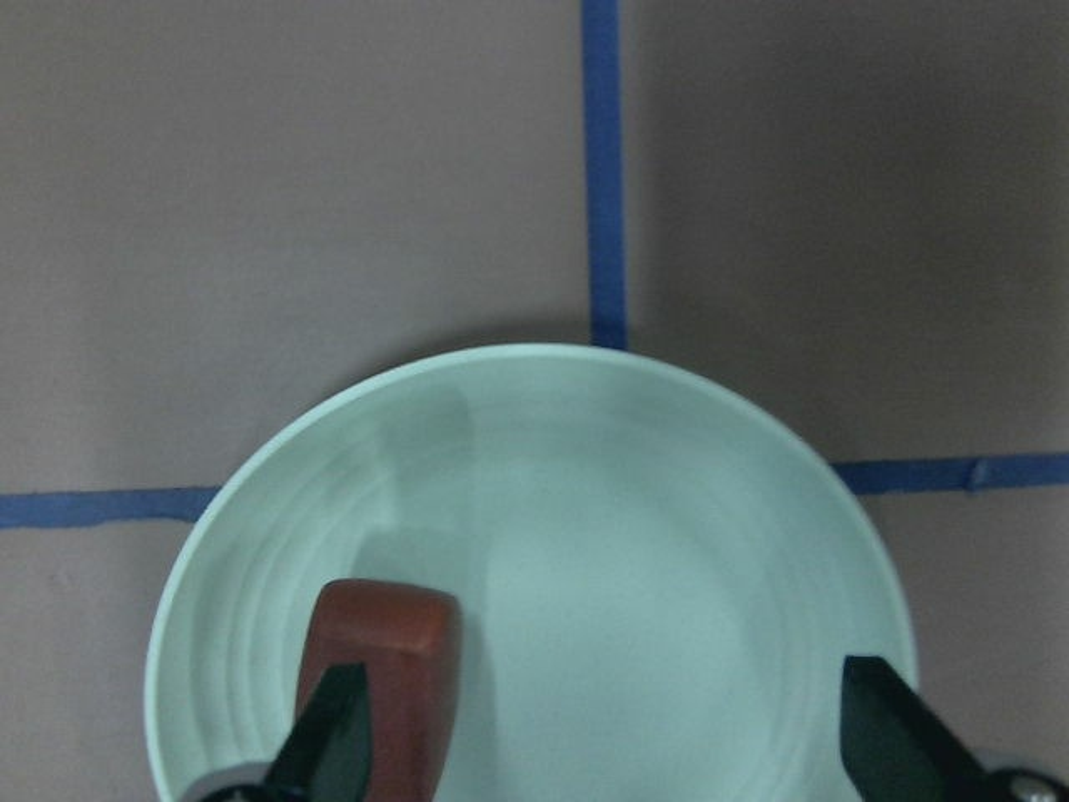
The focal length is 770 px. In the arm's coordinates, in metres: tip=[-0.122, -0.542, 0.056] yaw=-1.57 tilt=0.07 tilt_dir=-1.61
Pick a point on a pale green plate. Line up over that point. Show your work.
Pale green plate: at (665, 575)
Where the gripper would land: (571, 585)
Offset right in the image: about 0.027 m
Offset up in the image: about 0.002 m
Image right, in the arm's axes = (cos(yaw), sin(yaw)) = (cos(-1.57), sin(-1.57)) = (0.001, -1.000)
Image up, in the arm's axes = (-sin(yaw), cos(yaw)) = (1.000, 0.001)
Move = offset right * image right + offset up * image up = 0.027 * (0.001, -1.000) + 0.002 * (1.000, 0.001) = (0.002, -0.027) m
New position = tip + move = (-0.122, -0.542) + (0.002, -0.027) = (-0.120, -0.569) m
Distance to move = sqrt(0.002^2 + (-0.027)^2) = 0.027 m
Lined up before the move (within 0.02 m)? 0.027 >= 0.02, so no
